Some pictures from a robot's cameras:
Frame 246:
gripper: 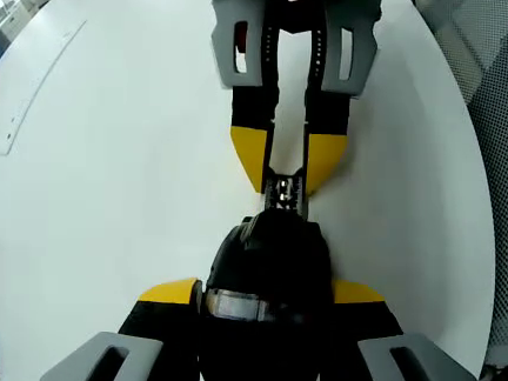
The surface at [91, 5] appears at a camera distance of 35.2 centimetres.
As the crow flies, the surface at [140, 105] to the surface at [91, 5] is 43.6 centimetres.
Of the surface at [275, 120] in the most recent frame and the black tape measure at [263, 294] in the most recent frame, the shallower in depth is the black tape measure at [263, 294] in the most recent frame.
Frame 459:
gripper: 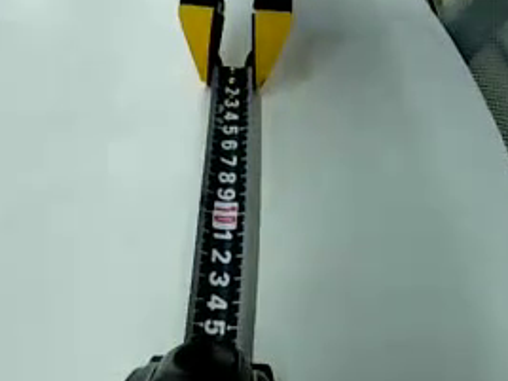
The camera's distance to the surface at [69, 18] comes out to 30.2 centimetres.
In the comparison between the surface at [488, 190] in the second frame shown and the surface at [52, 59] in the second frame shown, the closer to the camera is the surface at [488, 190] in the second frame shown.
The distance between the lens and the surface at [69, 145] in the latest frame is 22.0 centimetres.
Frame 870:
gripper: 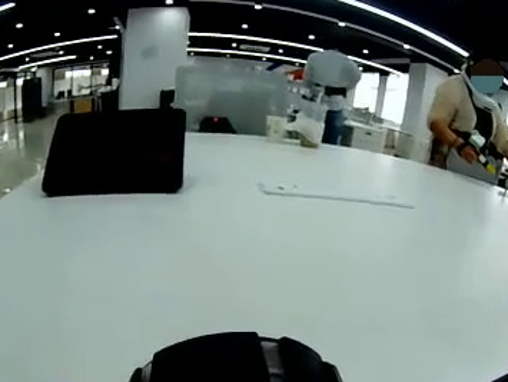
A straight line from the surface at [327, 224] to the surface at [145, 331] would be 28.5 centimetres long.
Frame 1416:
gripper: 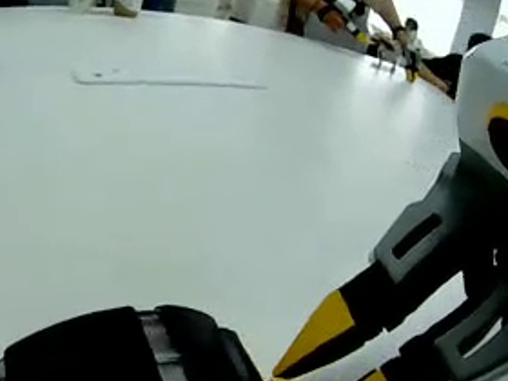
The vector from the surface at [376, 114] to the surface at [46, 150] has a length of 60.5 centimetres.
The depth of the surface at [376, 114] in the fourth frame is 71.1 centimetres.
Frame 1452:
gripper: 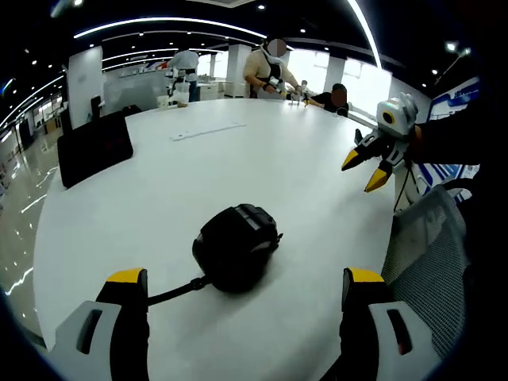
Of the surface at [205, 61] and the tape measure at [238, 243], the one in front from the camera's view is the tape measure at [238, 243].
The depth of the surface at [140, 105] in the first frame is 22.0 centimetres.
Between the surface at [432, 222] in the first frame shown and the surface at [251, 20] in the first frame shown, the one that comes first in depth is the surface at [251, 20] in the first frame shown.
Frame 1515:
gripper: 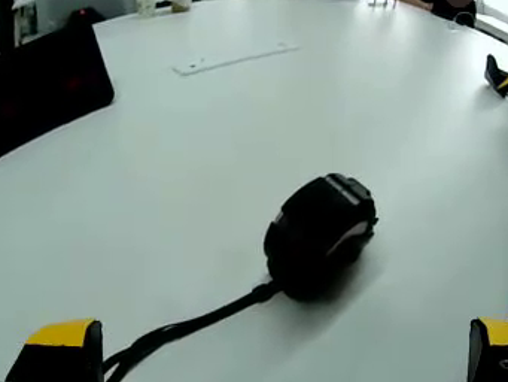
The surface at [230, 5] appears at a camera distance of 97.0 centimetres.
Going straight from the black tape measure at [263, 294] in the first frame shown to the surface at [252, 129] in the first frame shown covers 8.8 centimetres.
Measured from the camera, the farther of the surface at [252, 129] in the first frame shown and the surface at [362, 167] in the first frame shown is the surface at [362, 167] in the first frame shown.
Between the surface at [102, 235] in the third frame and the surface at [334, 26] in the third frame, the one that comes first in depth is the surface at [102, 235] in the third frame.
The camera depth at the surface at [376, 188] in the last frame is 33.7 centimetres.
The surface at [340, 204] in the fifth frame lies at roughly 31.9 centimetres from the camera.
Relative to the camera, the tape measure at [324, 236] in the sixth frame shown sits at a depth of 19.5 centimetres.
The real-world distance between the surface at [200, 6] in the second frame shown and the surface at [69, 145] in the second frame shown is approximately 11.2 centimetres.
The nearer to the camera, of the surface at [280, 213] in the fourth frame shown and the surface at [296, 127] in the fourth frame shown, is the surface at [280, 213] in the fourth frame shown.
